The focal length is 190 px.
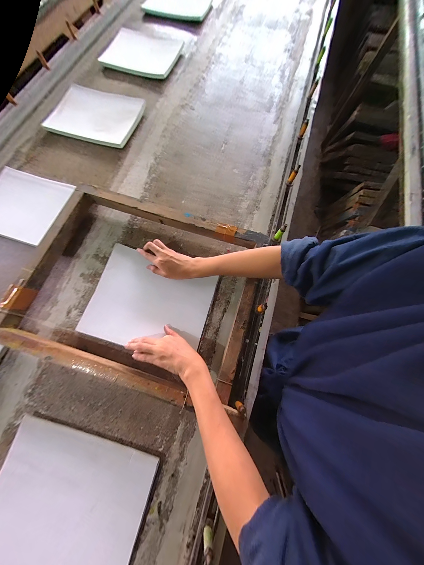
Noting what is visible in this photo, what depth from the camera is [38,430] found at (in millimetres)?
357

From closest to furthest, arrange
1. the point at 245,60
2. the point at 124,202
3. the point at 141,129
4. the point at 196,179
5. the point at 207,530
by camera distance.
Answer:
the point at 207,530 < the point at 124,202 < the point at 196,179 < the point at 141,129 < the point at 245,60

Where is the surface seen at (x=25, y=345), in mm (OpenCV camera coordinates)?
(-364, 123, 364)

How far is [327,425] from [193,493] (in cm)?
33.7

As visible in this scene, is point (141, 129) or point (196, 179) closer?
point (196, 179)

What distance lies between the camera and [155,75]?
65.7cm

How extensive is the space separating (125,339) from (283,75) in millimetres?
1071

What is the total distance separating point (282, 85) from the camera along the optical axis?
2.290 feet

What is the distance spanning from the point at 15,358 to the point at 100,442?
10.28 inches

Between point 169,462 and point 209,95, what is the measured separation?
1066 millimetres

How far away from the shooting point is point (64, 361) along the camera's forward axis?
0.360 metres

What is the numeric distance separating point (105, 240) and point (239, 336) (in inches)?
16.46

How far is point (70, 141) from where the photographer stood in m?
0.588

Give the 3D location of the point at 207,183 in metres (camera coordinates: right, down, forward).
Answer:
(-0.014, -0.293, 0.554)

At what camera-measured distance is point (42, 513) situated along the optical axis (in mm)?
321

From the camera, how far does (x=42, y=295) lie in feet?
1.451

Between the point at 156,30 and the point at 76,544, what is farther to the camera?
the point at 156,30

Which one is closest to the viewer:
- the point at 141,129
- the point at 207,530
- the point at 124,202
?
the point at 207,530

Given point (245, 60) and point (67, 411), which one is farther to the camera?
point (245, 60)

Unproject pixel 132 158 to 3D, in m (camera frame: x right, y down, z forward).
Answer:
(-0.241, -0.377, 0.568)

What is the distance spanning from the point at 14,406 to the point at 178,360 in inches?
14.08

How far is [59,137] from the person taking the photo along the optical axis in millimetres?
592

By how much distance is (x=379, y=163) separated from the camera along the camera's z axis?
1.358m
